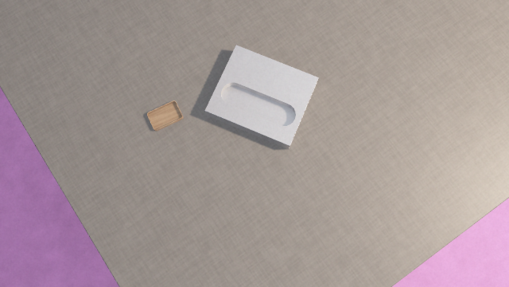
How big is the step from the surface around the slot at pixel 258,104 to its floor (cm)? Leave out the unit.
2.0
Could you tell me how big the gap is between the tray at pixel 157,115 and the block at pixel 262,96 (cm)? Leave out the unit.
5.4
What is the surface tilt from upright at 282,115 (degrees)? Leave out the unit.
90
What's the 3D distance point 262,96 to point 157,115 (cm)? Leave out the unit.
24.7
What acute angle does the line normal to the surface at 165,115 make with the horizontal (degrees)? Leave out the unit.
90
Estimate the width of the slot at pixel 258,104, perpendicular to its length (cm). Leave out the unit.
5.4
